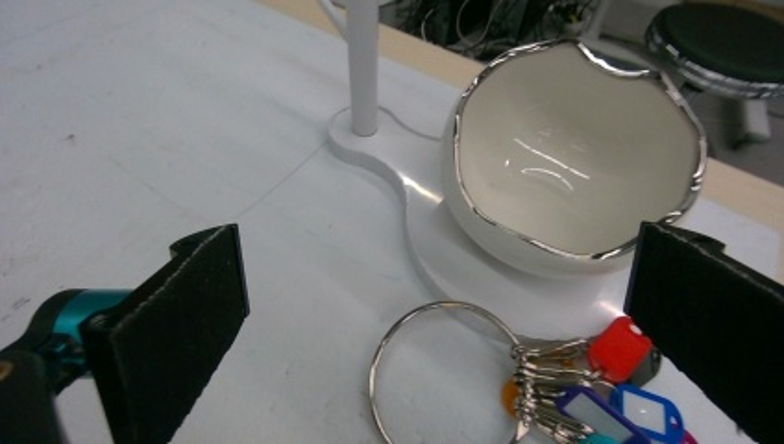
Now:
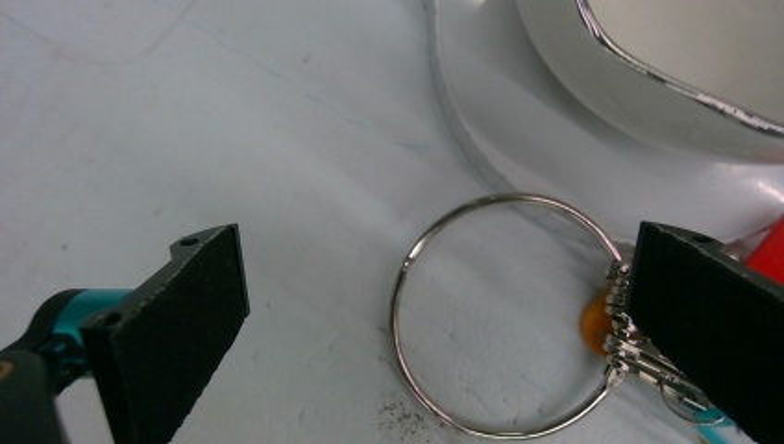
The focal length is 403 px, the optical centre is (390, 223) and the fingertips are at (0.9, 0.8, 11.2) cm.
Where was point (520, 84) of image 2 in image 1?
[454, 242]
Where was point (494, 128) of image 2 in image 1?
[439, 265]
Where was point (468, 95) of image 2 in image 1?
[424, 247]
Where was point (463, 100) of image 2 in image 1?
[420, 249]
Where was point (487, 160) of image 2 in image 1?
[435, 282]
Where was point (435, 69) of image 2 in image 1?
[406, 233]
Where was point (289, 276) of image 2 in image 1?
[303, 353]
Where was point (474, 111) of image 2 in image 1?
[427, 256]
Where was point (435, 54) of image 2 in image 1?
[406, 225]
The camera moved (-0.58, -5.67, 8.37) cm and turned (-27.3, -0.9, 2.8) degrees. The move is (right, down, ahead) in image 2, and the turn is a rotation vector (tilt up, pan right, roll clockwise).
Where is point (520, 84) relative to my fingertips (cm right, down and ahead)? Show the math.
In image 1: (454, 242)
Lens distortion: small
With the camera's turn undone = (454, 242) rotated by (27.3, 0.9, -2.8) degrees = (463, 34)
Disparity in x = 463 - 520 = -57 px
Pixels from centre = 463 - 390 = 73 px
Depth = (focal length × move right - pixels from centre × move ahead) / disparity = (403 × (-0.58) - 73 × 8.37) / (-57) = (-233.74 - 611.01) / (-57) = -844.75 / (-57) = 14.8 cm
Right of the camera = (x - centre x) × depth / focal length = (520 - 390) × 14.8 / 403 = 4.8 cm
Down from the camera = (y - centre y) × depth / focal length = (84 - 223) × 14.8 / 403 = -5.1 cm
From the fingertips = (right, down, depth) - fingertips = (4.8, -5.1, 14.8) - (0.9, 0.8, 11.2) = (3.9, -5.9, 3.6) cm
Would the fingertips close on that exact spot? no
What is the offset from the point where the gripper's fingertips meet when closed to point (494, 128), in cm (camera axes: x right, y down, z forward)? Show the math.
In image 1: (439, 265)
Lens distortion: small
With the camera's turn undone = (439, 265) rotated by (27.3, 0.9, -2.8) degrees = (446, 62)
Disparity in y = 62 - 128 = -66 px
Pixels from centre = 62 - 223 = -161 px
Depth = (focal length × move down - pixels from centre × move ahead) / disparity = (403 × (-5.67) - (-161) × 8.37) / (-66) = (-2285.01 - (-1347.57)) / (-66) = -937.44 / (-66) = 14.2 cm
Right of the camera = (x - centre x) × depth / focal length = (494 - 390) × 14.2 / 403 = 3.7 cm
Down from the camera = (y - centre y) × depth / focal length = (128 - 223) × 14.2 / 403 = -3.3 cm
From the fingertips = (right, down, depth) - fingertips = (3.7, -3.3, 14.2) - (0.9, 0.8, 11.2) = (2.8, -4.1, 3.0) cm
Would the fingertips close on that exact spot? no
